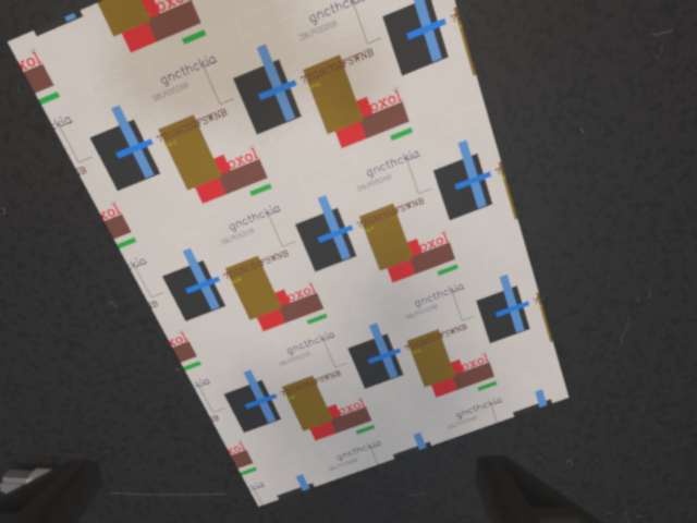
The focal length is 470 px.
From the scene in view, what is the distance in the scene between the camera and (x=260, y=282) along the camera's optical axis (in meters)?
0.27

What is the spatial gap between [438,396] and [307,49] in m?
0.21

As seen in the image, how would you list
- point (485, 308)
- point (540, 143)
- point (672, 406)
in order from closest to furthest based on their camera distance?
point (540, 143) < point (485, 308) < point (672, 406)

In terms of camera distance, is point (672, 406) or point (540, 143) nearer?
point (540, 143)

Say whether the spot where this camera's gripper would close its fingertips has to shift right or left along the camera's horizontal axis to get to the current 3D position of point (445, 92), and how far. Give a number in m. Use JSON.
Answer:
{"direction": "right", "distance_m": 0.060}

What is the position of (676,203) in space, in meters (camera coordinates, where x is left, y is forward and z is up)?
(-0.183, 0.265, 0.033)

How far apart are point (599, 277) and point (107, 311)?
0.929 feet

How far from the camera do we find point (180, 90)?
0.784 ft

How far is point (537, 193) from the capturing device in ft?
0.85

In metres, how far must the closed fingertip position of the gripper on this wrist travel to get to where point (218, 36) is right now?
0.22

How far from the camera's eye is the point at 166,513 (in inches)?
12.13

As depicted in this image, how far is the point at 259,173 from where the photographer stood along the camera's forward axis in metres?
0.25

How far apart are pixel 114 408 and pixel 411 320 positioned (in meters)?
0.18

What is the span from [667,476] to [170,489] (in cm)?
32.6

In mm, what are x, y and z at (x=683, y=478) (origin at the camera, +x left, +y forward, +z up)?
(-223, 317, -145)

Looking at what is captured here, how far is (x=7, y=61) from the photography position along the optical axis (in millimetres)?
232

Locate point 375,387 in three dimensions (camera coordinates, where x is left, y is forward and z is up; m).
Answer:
(-0.016, 0.289, -0.077)

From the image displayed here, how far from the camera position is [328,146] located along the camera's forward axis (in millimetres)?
249

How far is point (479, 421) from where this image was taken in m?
0.30

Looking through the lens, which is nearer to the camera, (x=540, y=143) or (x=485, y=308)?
(x=540, y=143)

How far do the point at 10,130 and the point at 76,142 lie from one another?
0.108 ft

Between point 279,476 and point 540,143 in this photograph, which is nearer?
point 540,143

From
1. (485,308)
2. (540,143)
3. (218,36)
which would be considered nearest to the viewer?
(218,36)

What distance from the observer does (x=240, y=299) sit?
270 mm

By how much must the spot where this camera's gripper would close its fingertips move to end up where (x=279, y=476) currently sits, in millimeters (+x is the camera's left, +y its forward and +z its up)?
(34, 225, -103)

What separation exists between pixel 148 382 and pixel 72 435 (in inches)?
2.38

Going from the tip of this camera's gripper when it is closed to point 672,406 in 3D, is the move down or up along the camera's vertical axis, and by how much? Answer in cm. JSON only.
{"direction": "down", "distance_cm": 5.8}
